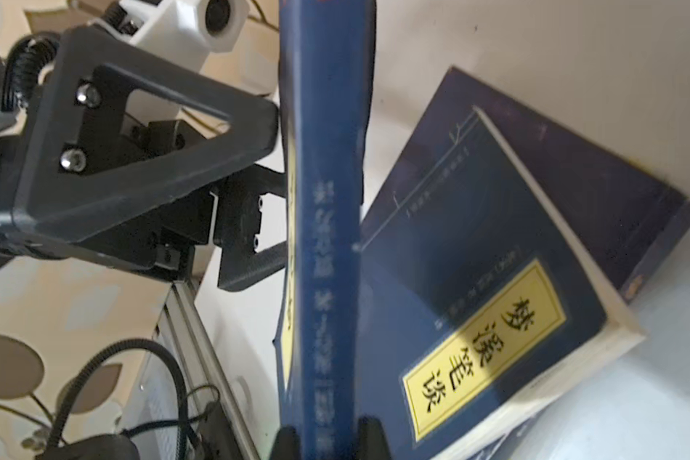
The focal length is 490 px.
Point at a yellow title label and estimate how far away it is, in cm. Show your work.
Position in the image: (518, 317)
Endpoints: (459, 329), (498, 376)
Size in the image = sqrt((498 - 459)**2 + (376 - 329)**2) = 61 px
Actual size ~ 2.5 cm
Depth = focal length * actual size / size in the image = 490 * 2.5 / 61 = 20.1 cm
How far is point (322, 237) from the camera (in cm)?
7.2
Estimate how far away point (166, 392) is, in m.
0.58
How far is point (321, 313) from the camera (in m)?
0.07
